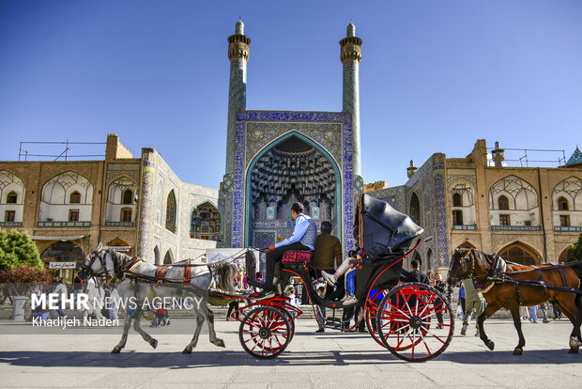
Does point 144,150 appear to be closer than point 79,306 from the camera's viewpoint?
No

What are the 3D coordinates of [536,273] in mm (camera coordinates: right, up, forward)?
(2958, -956, 5270)

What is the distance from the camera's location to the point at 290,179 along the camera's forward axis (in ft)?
87.2

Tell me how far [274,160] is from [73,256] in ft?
38.6

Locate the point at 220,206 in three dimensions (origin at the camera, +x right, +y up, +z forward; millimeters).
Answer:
(-4041, -669, 24938)

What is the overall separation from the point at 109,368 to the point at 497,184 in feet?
72.7

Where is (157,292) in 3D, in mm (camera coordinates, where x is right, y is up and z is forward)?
(-1592, -1167, 5203)

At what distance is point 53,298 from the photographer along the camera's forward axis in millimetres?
10125

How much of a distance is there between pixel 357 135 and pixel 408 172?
11145 millimetres

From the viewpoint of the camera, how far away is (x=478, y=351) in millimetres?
4727

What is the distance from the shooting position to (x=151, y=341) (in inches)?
179

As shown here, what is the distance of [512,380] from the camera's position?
121 inches

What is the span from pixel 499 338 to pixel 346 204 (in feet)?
55.9

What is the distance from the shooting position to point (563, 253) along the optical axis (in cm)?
2112

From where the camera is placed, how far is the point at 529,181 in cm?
2167

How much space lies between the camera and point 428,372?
337cm

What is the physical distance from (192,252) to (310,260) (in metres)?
20.8

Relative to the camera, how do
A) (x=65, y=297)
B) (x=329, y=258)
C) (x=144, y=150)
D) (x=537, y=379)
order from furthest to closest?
(x=144, y=150)
(x=65, y=297)
(x=329, y=258)
(x=537, y=379)

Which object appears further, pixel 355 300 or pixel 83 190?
pixel 83 190

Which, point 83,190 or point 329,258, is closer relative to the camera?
point 329,258

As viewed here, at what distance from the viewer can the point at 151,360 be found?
4.04 metres

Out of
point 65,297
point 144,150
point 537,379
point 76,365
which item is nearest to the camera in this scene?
point 537,379

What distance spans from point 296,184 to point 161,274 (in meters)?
21.9
